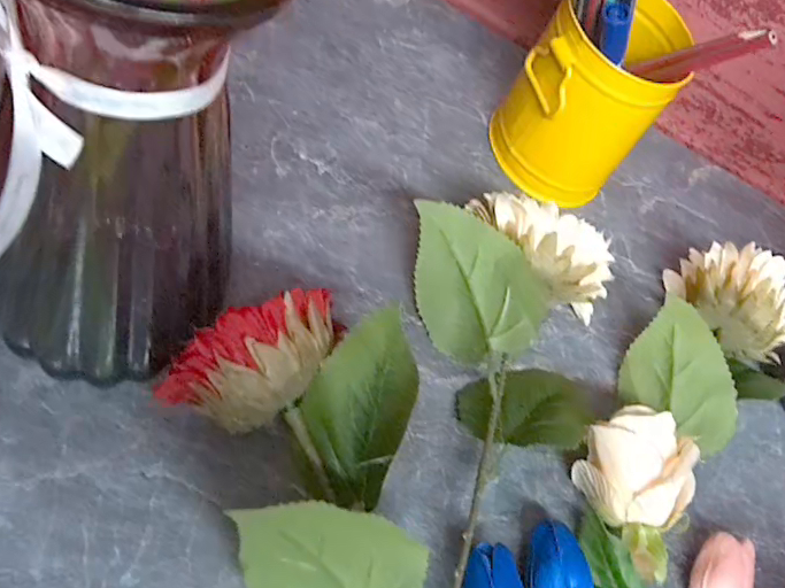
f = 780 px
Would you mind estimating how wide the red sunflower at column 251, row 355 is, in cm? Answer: 4.7
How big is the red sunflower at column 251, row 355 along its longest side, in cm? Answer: 6.7
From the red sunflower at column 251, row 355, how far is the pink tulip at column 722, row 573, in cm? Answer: 27.3
